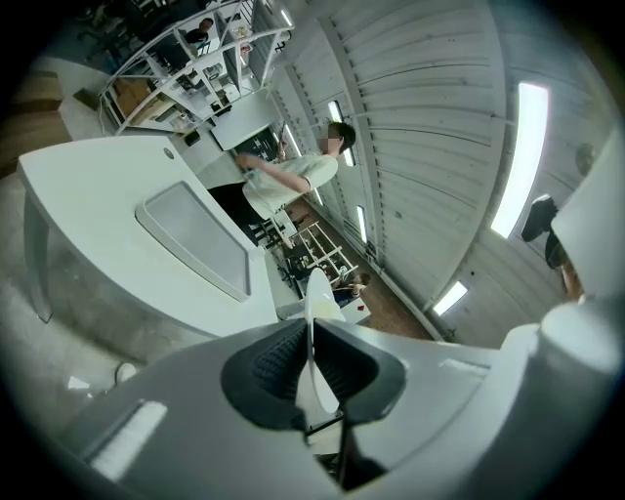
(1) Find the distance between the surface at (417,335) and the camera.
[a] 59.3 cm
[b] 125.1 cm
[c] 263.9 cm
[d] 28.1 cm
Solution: c
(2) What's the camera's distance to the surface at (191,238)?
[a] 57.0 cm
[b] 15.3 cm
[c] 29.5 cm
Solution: c
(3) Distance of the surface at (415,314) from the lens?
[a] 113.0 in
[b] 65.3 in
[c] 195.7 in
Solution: a
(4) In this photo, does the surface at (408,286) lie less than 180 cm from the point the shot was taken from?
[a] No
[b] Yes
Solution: a
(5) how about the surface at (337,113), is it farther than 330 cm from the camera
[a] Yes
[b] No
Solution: b
